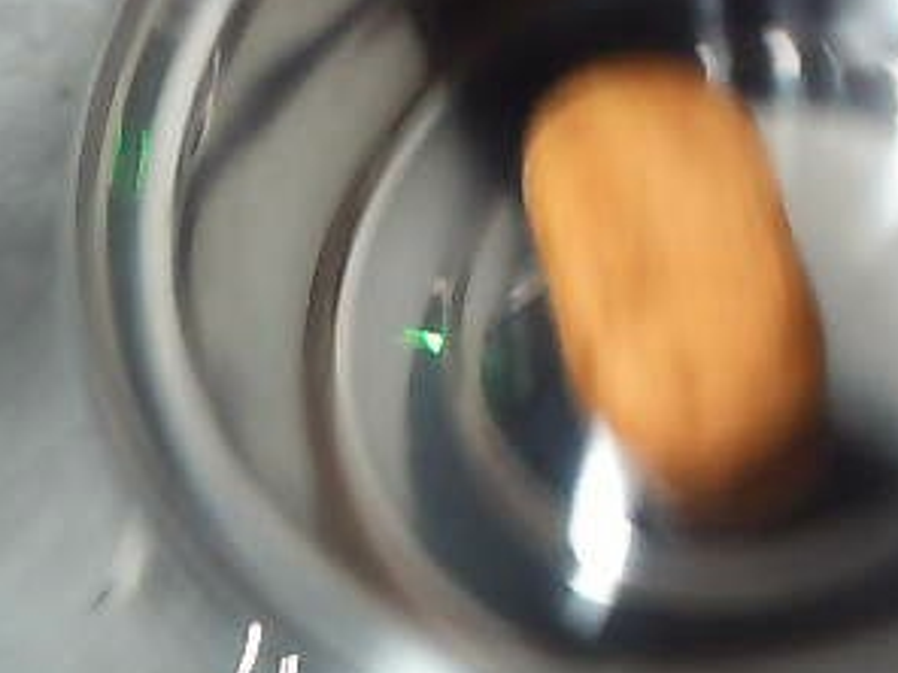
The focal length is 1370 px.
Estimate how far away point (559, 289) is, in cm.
28.2
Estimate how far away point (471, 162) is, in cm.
34.0
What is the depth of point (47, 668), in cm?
40.7
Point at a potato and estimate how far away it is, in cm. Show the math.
Pixel: (678, 292)
Opposite edges: (555, 325), (800, 255)
Size in pixels = sqrt((800 - 555)**2 + (325 - 255)**2) = 255 px
True size ~ 4.9 cm
Depth = focal length * true size / size in pixels = 1370 * 4.9 / 255 = 26.3 cm
